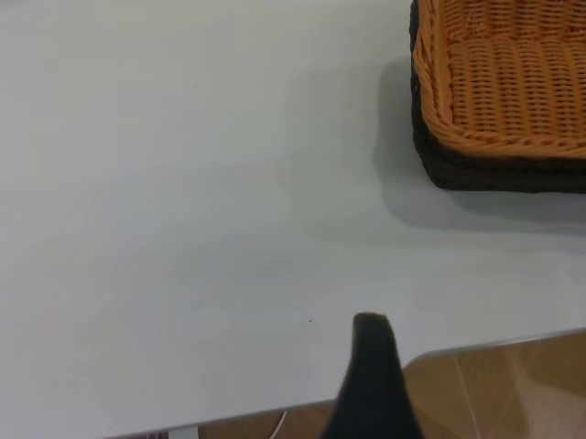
- Say how far the spot at 38,313 is from the spot at 151,401. (in centimetres) Format: JSON
- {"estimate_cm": 12.4}
- Looking at this photo, what's the depth of the spot at 38,313? (in centimetres) Format: JSON
- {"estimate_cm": 47.5}
- Is the spot at 146,101 set back farther from the camera than the spot at 151,401? Format: JSON
- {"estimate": true}
- Order the spot at 204,254 and the spot at 231,84 by distance to the camera: which is closest? Format: JSON
- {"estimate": "spot at 204,254"}
- Estimate the camera's range to the spot at 300,279. (in centimetres) Format: JSON
- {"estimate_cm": 49.2}
- Please tell me the depth of the spot at 563,195 as seen from the camera. (in centimetres) Format: JSON
- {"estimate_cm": 53.1}
